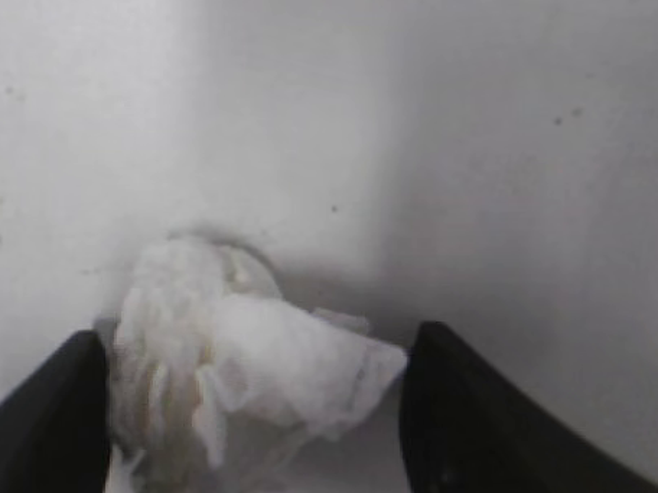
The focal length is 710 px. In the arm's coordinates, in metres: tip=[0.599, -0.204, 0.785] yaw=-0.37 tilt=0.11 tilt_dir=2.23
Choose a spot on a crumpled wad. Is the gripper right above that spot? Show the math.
Crumpled wad: at (227, 381)
Spot straight below the gripper: (258, 387)
Gap right in the picture ≈ -0.005 m
Gap up in the picture ≈ 0.009 m
Picture right, in the arm's axes = (cos(yaw), sin(yaw)) = (cos(-0.37), sin(-0.37)) = (0.932, -0.362)
Picture up, in the arm's axes = (-sin(yaw), cos(yaw)) = (0.362, 0.932)
Move = gap right × picture right + gap up × picture up = -0.005 × (0.932, -0.362) + 0.009 × (0.362, 0.932) = (-0.001, 0.010) m
Target = tip + move = (0.599, -0.204) + (-0.001, 0.010) = (0.598, -0.194) m
Length of the move = √((-0.001)² + 0.010²) = 0.010 m
Lined up (within 0.02 m)? 0.010 < 0.02, so yes
